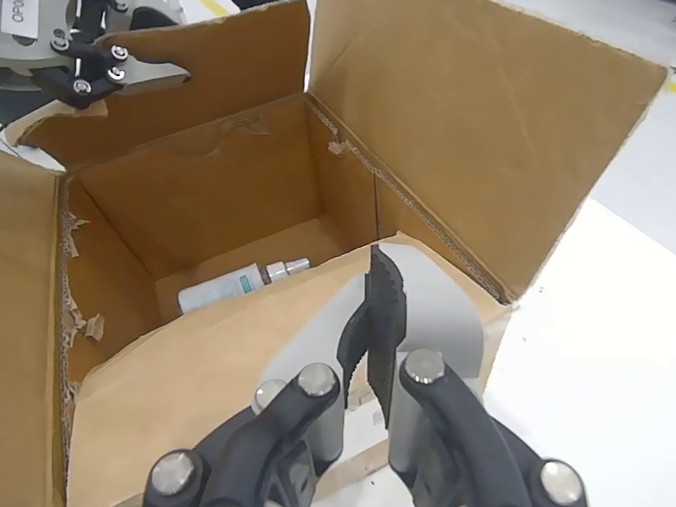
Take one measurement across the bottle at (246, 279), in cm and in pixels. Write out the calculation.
Physical size ~ 12.9 cm
Opposite edges: (179, 304), (305, 258)
Size in pixels = sqrt((305 - 179)**2 + (304 - 258)**2) = 134 px
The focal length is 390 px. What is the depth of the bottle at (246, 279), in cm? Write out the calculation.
Distance = focal length * physical size / size in pixels = 390 * 12.9 / 134 = 37.5 cm
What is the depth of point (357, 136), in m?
0.315
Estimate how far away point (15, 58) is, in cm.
20.6
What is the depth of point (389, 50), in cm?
25.6
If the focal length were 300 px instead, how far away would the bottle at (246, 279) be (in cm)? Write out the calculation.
Distance = focal length * physical size / size in pixels = 300 * 12.9 / 134 = 28.9 cm
